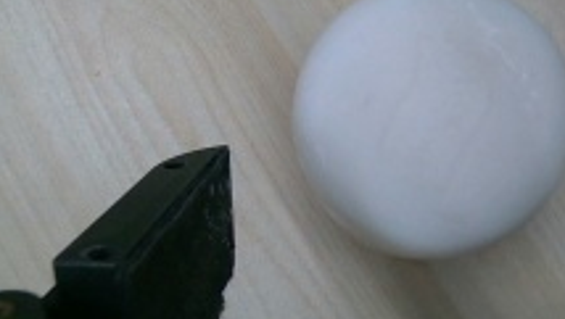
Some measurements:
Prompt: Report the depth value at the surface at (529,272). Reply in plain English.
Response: The camera sees the surface at (529,272) at a depth of 150 millimetres.

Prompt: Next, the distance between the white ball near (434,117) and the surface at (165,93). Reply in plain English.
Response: Taking depth into account, the white ball near (434,117) and the surface at (165,93) are 82 millimetres apart.

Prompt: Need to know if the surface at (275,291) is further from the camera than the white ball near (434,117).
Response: Yes

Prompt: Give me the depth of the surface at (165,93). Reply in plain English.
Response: The surface at (165,93) is at a depth of 170 millimetres.

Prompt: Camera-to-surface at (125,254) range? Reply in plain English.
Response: The picture puts the surface at (125,254) at a depth of 70 millimetres.

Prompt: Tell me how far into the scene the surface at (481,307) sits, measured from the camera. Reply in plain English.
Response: Along the camera's viewing axis, the surface at (481,307) is 152 millimetres out.

